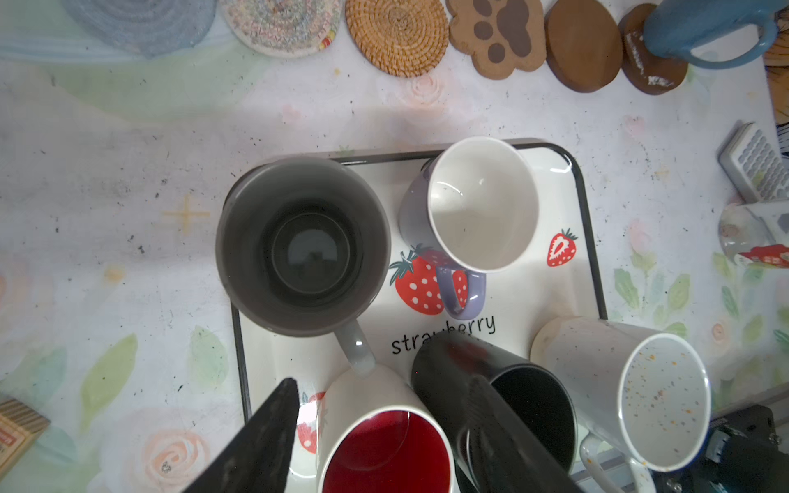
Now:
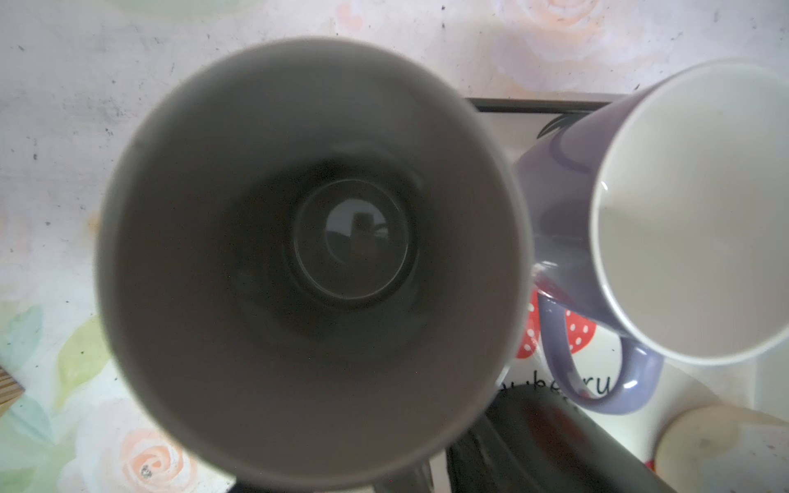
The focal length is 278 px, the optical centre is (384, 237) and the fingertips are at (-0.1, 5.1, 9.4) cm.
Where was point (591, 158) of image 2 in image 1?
[426, 187]
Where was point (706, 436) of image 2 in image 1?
[546, 335]
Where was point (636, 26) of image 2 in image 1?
[466, 103]
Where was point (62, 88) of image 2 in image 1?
[79, 177]
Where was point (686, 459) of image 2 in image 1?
[540, 352]
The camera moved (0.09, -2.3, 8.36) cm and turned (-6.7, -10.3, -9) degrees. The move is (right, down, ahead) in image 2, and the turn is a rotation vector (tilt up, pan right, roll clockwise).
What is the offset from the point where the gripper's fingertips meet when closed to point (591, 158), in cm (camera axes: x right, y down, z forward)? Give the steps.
Match in image 1: (426, 187)
Lens distortion: small
With the camera's turn undone = (426, 187) rotated by (6.7, 10.3, 9) degrees = (492, 161)
Parallax in x = 492 - 591 = -99 px
Pixels from centre = 492 - 384 = 108 px
Depth = (focal length × move right - pixels from centre × move ahead) / parallax = (278 × 0.09 - 108 × 8.36) / (-99) = (25.02 - 902.88) / (-99) = -877.86 / (-99) = 8.9 cm
Right of the camera = (x - centre x) × depth / focal length = (591 - 384) × 8.9 / 278 = 6.6 cm
Down from the camera = (y - centre y) × depth / focal length = (158 - 237) × 8.9 / 278 = -2.5 cm
Offset = (right, down, depth) - fingertips = (6.6, -2.5, 8.9) - (-0.1, 5.1, 9.4) = (6.7, -7.6, -0.5) cm
Between the fingers? no
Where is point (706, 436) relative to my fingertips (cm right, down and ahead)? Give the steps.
Match in image 1: (546, 335)
Lens distortion: small
With the camera's turn undone = (546, 335) rotated by (6.7, 10.3, 9) degrees = (595, 339)
Parallax in x = 595 - 706 = -111 px
Pixels from centre = 595 - 384 = 211 px
Depth = (focal length × move right - pixels from centre × move ahead) / parallax = (278 × 0.09 - 211 × 8.36) / (-111) = (25.02 - 1763.96) / (-111) = -1738.94 / (-111) = 15.7 cm
Right of the camera ≈ 18.2 cm
Down from the camera ≈ 10.5 cm
Offset = (right, down, depth) - fingertips = (18.2, 10.5, 15.7) - (-0.1, 5.1, 9.4) = (18.3, 5.4, 6.3) cm
Between the fingers? no
